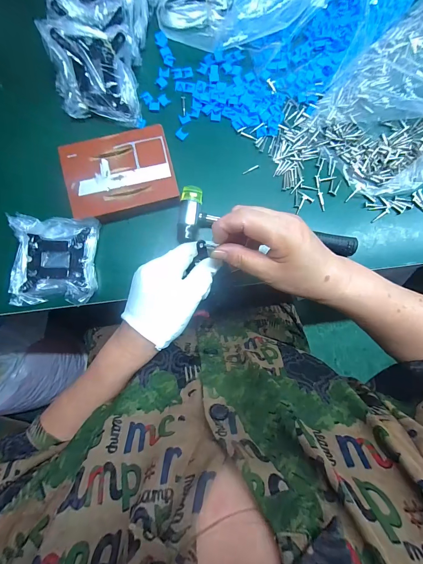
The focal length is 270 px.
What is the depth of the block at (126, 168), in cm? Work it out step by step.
Opposite edges: (65, 188), (172, 164)
Actual size ≈ 14.5 cm
Apparent size = √((172 − 65)² + (188 − 164)²) = 110 px
Distance = focal length × actual size / apparent size = 270 × 14.5 / 110 = 35.6 cm
